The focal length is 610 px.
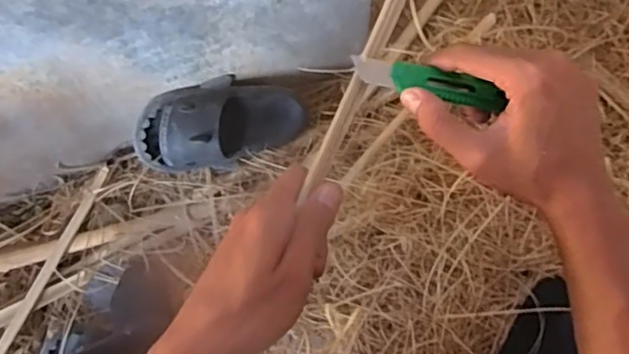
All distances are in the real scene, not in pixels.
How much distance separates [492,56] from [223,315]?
22.5 centimetres

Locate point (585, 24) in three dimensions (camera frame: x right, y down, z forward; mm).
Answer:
(483, -271, 1105)

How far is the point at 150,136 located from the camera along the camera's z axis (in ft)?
3.091

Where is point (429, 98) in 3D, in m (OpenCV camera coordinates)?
(0.073, -0.050, 0.390)

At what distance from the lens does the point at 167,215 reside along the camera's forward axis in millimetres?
1019

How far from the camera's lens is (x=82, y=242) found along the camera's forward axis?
0.978 meters

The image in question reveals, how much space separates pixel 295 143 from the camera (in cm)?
104.7

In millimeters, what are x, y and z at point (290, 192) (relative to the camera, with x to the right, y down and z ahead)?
(-15, 10, 394)

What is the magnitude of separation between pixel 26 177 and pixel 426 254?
25.90 inches

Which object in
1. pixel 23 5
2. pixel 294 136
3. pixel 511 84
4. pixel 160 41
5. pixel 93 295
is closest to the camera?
pixel 511 84

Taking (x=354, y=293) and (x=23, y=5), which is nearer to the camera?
(x=23, y=5)

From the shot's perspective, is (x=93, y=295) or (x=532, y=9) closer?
(x=93, y=295)

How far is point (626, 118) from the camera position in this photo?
1005 millimetres

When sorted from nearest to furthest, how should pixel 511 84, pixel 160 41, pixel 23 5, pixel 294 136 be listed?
pixel 511 84
pixel 23 5
pixel 160 41
pixel 294 136

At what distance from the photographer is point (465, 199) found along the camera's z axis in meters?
0.917

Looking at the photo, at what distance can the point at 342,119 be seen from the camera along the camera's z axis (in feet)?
1.321

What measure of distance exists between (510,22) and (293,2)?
47.4 cm

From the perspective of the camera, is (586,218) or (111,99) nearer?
(586,218)

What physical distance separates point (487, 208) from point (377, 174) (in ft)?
0.552

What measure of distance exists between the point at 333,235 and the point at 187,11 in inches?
15.06

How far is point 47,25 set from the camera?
0.736 metres

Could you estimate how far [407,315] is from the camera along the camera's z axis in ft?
2.967

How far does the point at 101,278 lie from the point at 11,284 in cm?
16.9
